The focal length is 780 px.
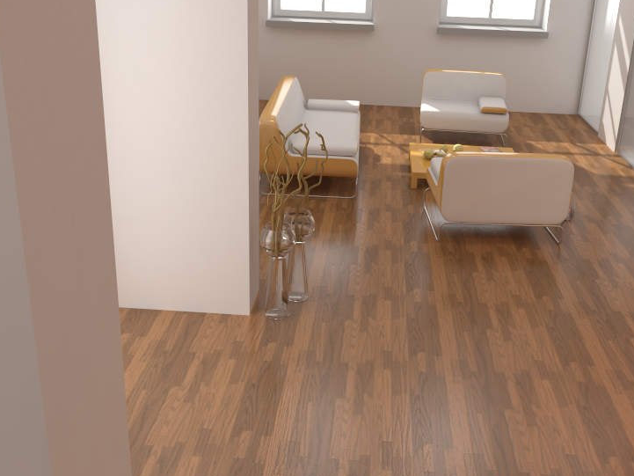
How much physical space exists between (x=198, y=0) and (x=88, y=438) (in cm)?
255

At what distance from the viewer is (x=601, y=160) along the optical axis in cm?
781

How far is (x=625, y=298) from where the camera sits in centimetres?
484

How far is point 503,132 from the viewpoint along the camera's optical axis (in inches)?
346

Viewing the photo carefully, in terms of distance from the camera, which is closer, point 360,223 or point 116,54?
point 116,54

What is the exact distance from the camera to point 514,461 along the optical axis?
331 cm

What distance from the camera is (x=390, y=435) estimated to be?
346cm

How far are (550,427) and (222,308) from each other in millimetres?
1928

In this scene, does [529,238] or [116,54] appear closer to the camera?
[116,54]

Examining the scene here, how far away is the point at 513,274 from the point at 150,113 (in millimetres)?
2559

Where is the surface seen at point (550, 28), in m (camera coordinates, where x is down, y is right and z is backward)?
(-2.54, 2.83, -9.44)

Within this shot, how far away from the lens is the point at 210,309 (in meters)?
4.51

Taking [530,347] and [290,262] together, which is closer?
[530,347]

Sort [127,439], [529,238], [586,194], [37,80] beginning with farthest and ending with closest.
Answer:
[586,194]
[529,238]
[127,439]
[37,80]

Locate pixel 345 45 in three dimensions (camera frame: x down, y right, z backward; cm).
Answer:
(-240, 35, -973)

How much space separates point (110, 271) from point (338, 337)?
2362mm

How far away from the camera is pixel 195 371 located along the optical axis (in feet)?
12.9

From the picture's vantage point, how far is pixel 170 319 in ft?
14.5

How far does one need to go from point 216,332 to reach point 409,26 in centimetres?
635

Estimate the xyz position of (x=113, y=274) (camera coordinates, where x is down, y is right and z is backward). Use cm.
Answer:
(10, -54, -209)

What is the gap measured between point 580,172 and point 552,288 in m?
2.82

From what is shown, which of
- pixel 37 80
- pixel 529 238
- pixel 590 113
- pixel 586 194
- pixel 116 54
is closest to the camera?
pixel 37 80

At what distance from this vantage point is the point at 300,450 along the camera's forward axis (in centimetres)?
335
